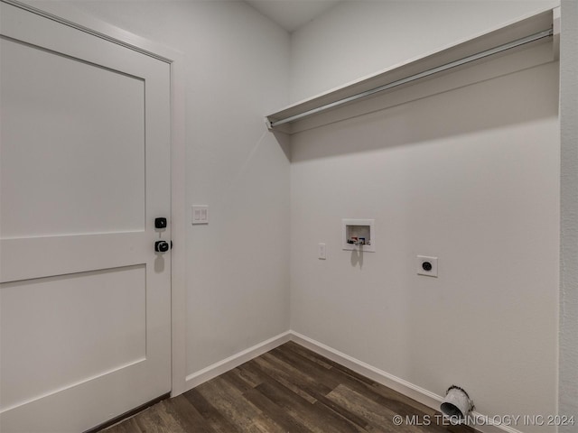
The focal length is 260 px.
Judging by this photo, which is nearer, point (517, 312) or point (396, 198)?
point (517, 312)

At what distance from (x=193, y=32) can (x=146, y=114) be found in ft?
2.17

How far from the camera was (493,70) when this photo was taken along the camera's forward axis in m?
1.31

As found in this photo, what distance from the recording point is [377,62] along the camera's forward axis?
5.79 feet

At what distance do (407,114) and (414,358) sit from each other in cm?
150

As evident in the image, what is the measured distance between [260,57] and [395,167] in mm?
1365

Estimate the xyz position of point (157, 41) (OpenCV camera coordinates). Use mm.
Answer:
(-771, -1031, 1549)

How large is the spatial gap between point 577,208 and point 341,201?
4.91ft

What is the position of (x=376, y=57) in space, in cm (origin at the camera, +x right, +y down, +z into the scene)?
(59, -107, 177)

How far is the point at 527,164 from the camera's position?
1.25 metres

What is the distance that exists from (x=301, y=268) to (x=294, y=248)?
0.18 m

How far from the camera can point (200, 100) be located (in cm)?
173

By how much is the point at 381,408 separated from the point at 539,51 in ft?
6.45

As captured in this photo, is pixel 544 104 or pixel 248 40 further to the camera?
pixel 248 40

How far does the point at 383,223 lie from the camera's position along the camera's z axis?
1740 mm

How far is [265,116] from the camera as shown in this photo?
6.90ft

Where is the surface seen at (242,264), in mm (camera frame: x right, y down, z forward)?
(-351, 364, 1989)

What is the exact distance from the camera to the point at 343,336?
6.45 feet

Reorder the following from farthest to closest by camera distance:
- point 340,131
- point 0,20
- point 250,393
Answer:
point 340,131 → point 250,393 → point 0,20

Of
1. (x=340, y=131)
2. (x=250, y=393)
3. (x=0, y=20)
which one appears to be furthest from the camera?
(x=340, y=131)

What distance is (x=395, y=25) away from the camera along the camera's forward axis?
1676 millimetres

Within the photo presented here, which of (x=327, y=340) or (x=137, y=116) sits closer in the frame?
(x=137, y=116)

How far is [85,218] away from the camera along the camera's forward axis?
1.33 metres
